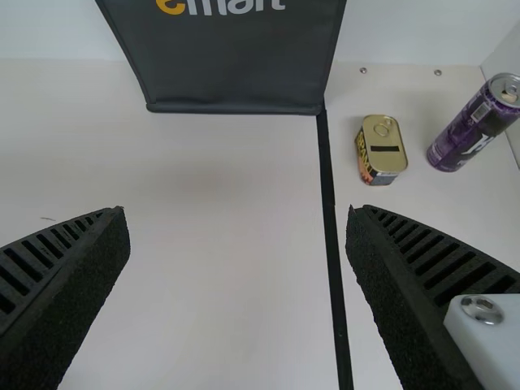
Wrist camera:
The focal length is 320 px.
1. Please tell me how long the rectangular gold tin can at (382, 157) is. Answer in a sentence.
It measures roughly 107 millimetres.
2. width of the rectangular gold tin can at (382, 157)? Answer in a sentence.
I'd say 65 millimetres.
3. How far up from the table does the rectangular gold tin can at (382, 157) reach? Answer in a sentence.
Its top is 49 millimetres up.
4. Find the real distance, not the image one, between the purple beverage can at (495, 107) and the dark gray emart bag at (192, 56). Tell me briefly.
Roughly 387 millimetres.
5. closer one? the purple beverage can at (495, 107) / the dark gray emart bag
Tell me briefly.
Going with the purple beverage can.
